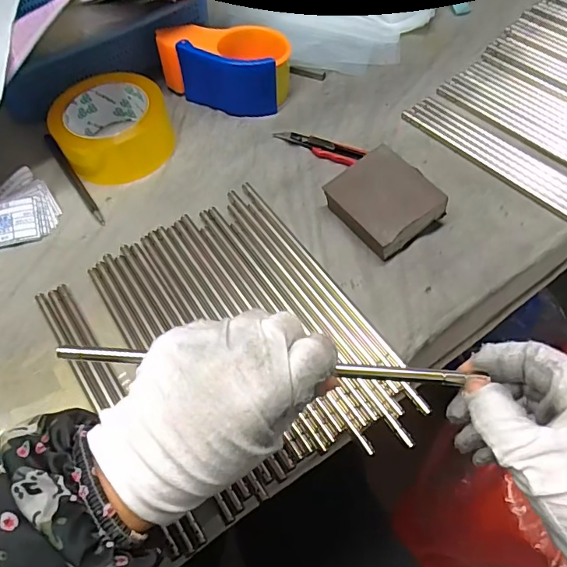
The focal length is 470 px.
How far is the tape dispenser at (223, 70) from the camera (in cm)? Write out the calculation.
Endpoints: (162, 70), (289, 70)
Physical size ≈ 13.4 cm
Size in pixels = 289 − 162 = 127 px
Depth = focal length × physical size ÷ size in pixels = 470 × 13.4 ÷ 127 = 49.6 cm
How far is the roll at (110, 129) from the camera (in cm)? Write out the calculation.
Endpoints: (47, 128), (173, 128)
Physical size ≈ 12.3 cm
Size in pixels = 173 − 47 = 126 px
Depth = focal length × physical size ÷ size in pixels = 470 × 12.3 ÷ 126 = 45.9 cm
